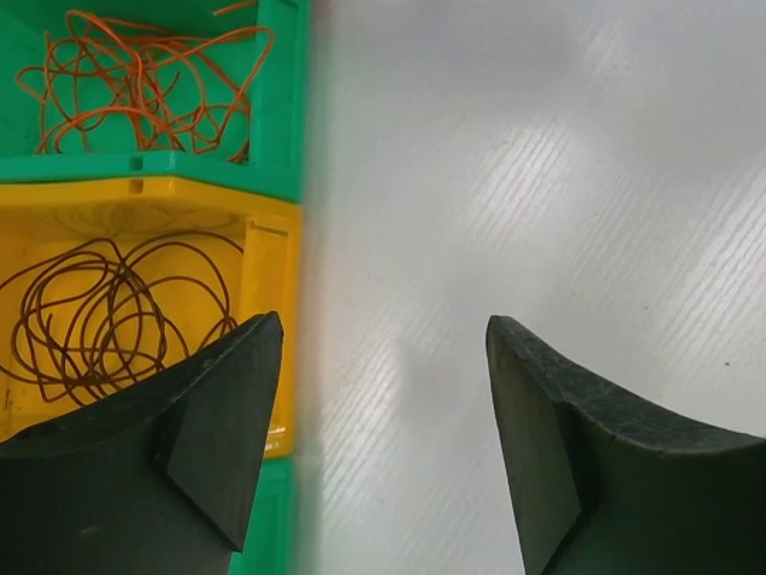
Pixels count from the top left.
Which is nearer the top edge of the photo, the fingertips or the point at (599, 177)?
the point at (599, 177)

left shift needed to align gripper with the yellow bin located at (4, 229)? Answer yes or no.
yes

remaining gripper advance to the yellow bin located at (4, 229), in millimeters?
111mm

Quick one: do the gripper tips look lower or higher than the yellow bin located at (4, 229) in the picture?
lower

